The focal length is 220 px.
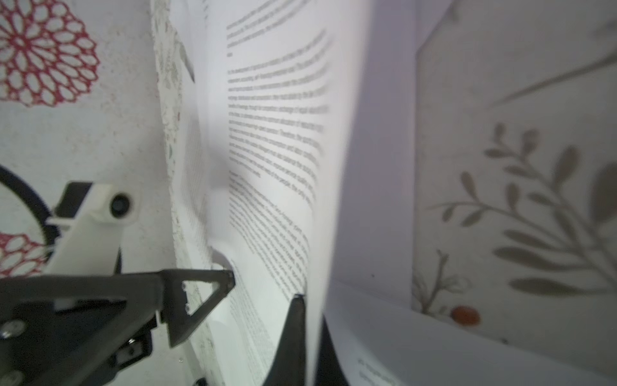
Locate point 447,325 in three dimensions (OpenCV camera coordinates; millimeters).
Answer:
(43, 39, 66)

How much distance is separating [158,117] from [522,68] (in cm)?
55.4

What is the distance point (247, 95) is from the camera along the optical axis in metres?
0.136

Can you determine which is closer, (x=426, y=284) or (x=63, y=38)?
(x=426, y=284)

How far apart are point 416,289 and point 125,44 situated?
1.884 feet

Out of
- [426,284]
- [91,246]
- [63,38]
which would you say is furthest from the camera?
[63,38]

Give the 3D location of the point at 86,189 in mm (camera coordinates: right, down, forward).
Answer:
(-179, 1, 176)

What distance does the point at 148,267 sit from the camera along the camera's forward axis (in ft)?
1.610

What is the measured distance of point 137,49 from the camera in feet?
1.360

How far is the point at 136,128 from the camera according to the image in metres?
0.434

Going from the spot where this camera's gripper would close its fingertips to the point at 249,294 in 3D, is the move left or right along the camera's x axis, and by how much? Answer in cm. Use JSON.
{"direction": "left", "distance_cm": 4.5}

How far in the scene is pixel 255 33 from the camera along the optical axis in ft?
0.390

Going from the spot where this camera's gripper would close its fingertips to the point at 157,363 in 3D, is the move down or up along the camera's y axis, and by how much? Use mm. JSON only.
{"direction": "down", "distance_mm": 360}

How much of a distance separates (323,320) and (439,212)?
5.2 cm

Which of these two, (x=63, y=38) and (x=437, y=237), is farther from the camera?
(x=63, y=38)

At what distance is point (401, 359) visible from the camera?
0.260 feet

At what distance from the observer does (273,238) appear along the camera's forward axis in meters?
0.132

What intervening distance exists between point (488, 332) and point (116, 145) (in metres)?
0.564

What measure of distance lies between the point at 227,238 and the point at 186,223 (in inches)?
7.01

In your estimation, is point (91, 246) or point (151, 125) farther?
point (151, 125)

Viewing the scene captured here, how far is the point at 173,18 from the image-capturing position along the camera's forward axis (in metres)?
0.261

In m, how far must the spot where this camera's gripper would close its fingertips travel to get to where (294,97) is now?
0.089

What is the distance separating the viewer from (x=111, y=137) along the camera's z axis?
412 millimetres

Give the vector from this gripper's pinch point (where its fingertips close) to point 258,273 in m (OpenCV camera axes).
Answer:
(-0.033, 0.007, 0.059)

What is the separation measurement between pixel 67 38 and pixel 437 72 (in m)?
0.560

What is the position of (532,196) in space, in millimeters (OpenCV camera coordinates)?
(54, 2, 51)

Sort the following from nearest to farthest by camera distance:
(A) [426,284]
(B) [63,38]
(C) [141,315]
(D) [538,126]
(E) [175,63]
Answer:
(D) [538,126]
(A) [426,284]
(C) [141,315]
(E) [175,63]
(B) [63,38]
